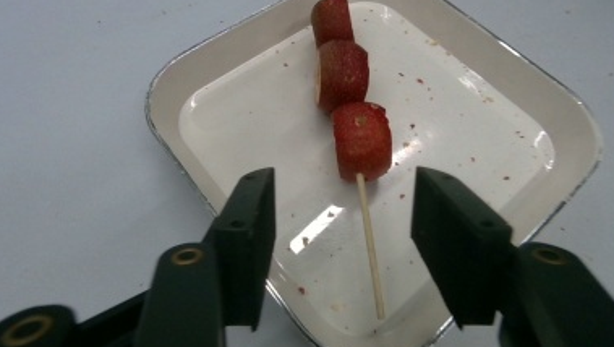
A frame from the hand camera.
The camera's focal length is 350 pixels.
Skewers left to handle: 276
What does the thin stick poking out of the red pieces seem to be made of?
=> It seems to be made of wood, possibly bamboo.
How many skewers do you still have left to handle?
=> I have 276 skewers left to handle.
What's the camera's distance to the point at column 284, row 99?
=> Roughly 0.166 meters.
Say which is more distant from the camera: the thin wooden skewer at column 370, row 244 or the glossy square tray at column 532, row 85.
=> The glossy square tray.
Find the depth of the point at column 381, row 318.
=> Roughly 0.123 meters.
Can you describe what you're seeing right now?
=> I see a skewer of chunky red pieces lying in a shallow, pale tray scattered with small crumbs, with two dark gripper fingers in front of it.
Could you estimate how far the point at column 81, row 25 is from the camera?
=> Roughly 0.187 meters.
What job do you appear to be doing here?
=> I seem to be reaching for a skewer of red pieces in a tray, perhaps to pick it up.
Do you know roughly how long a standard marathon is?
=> About 42.2 kilometres
